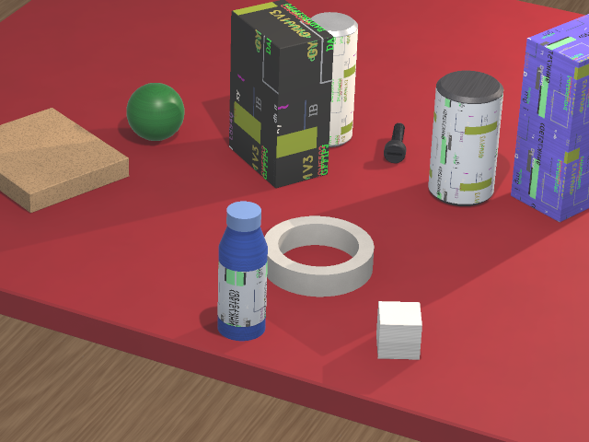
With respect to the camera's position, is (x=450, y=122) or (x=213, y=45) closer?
(x=450, y=122)

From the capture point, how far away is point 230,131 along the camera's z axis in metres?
2.011

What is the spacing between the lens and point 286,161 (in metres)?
1.945

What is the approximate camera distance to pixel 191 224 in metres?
1.891

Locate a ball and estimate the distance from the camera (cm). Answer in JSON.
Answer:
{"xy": [155, 111], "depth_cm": 199.2}

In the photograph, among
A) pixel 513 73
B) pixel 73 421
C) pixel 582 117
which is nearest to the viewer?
pixel 582 117

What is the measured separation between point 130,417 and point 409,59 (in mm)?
1104

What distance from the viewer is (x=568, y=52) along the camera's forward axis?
1841mm

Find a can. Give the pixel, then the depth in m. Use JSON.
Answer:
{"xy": [465, 137], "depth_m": 1.892}

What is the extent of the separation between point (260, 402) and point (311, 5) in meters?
1.001

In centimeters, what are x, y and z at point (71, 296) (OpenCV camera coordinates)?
(-20.4, 6.9, 177.5)

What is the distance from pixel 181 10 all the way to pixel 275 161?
1.408ft

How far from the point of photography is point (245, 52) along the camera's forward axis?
193.8 centimetres

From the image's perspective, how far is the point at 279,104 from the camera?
190.5 centimetres

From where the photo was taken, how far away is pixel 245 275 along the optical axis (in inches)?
66.45

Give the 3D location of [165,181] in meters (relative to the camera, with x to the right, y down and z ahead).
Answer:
(-0.130, -0.039, 1.959)

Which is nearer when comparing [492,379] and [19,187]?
[492,379]

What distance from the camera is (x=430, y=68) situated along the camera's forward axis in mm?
2196

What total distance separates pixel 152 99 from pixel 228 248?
357 millimetres
